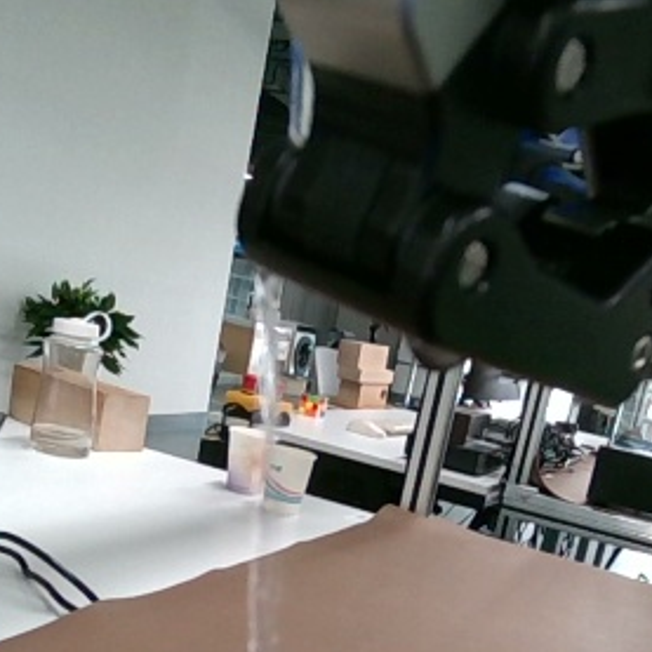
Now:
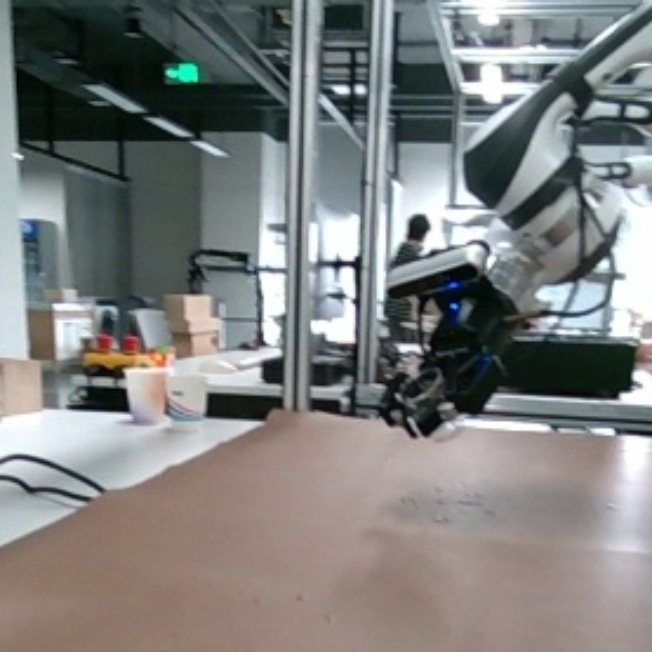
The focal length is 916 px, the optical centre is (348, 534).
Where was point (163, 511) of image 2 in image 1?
out of view
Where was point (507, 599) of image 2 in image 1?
out of view
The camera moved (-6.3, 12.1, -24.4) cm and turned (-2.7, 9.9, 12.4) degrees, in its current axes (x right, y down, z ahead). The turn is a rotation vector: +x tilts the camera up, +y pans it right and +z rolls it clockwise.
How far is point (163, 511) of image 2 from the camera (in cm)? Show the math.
In image 1: out of view, so can't triangulate
Estimated depth ≈ 87.8 cm
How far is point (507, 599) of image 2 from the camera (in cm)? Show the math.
In image 1: out of view, so can't triangulate
Estimated depth ≈ 65.7 cm
